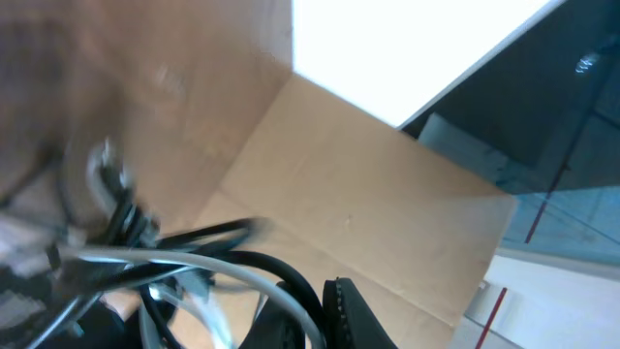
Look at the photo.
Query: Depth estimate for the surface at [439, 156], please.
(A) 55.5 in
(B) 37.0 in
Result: B
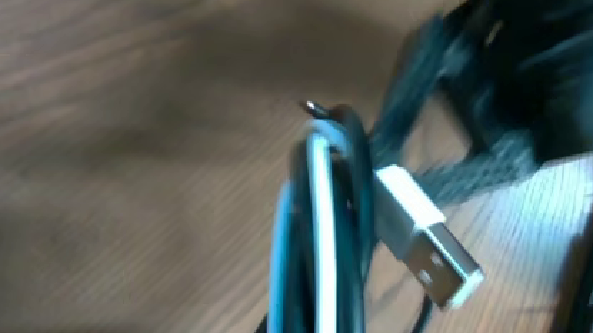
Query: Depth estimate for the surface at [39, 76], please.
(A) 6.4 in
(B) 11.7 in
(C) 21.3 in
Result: B
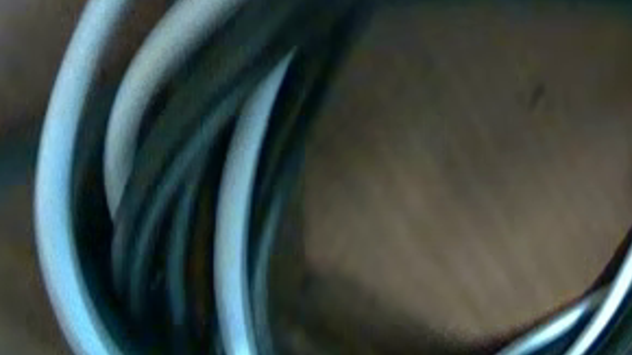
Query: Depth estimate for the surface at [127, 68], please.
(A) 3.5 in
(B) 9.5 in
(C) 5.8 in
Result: A
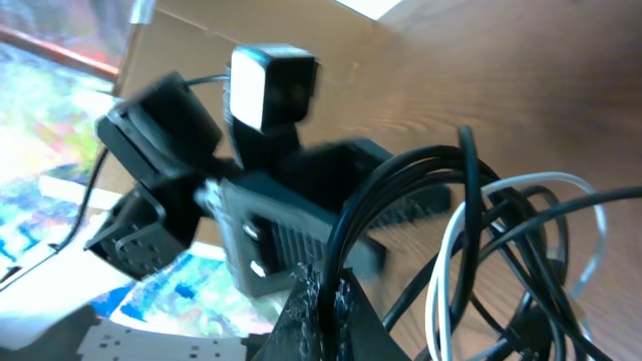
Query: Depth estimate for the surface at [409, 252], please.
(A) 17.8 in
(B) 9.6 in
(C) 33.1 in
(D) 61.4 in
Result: A
